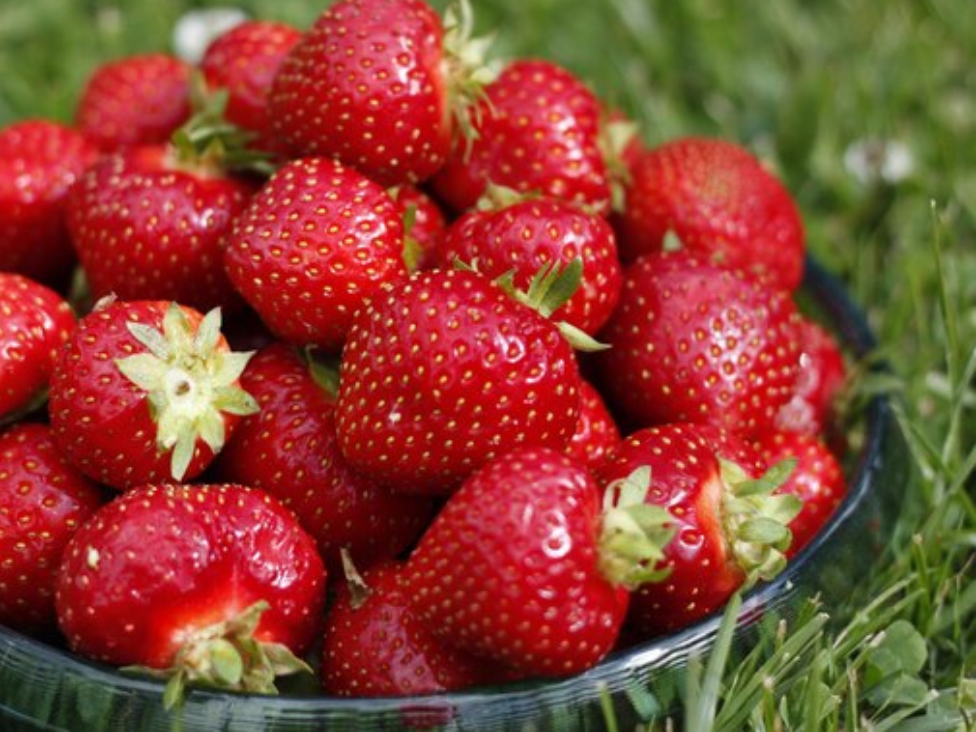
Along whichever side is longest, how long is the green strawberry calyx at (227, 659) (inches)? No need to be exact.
1

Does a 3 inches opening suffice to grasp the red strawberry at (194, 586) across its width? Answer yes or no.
Yes.

